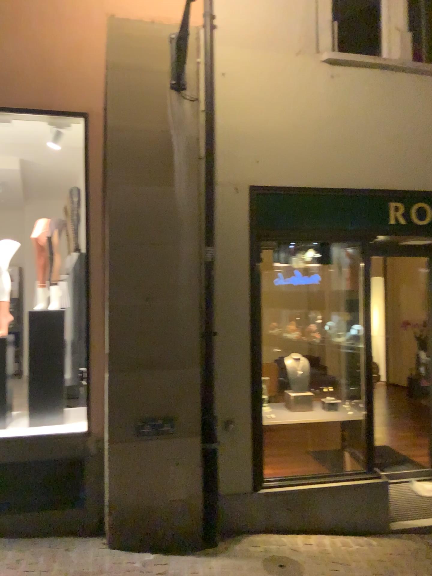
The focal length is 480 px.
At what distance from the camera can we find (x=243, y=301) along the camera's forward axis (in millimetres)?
3867

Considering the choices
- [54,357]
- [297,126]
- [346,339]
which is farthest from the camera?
[346,339]

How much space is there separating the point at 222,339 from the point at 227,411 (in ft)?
1.89

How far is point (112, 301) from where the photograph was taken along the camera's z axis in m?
3.52

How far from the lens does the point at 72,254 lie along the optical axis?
3975mm

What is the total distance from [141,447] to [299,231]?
212cm

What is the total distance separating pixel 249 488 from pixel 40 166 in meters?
3.66

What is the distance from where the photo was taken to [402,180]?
4176 mm

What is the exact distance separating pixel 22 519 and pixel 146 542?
904 millimetres

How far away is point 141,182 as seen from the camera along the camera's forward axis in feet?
11.9

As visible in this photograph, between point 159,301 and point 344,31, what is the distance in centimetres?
279

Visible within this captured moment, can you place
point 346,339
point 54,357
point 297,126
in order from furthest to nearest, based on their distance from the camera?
point 346,339 > point 297,126 > point 54,357

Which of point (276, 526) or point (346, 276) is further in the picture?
point (346, 276)

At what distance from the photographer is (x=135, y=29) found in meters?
3.69

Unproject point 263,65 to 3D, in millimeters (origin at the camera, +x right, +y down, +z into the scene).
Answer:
(397, -1783, 3936)

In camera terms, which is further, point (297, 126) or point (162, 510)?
point (297, 126)

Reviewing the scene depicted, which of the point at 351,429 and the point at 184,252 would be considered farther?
the point at 351,429

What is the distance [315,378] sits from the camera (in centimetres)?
472

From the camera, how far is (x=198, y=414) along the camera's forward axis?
362 centimetres

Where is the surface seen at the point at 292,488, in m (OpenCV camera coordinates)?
(0.63, 1.69, 3.91)

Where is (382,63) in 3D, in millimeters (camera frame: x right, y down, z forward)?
(1454, -1899, 4148)

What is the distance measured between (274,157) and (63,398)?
102 inches

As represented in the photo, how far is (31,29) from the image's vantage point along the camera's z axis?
3531mm
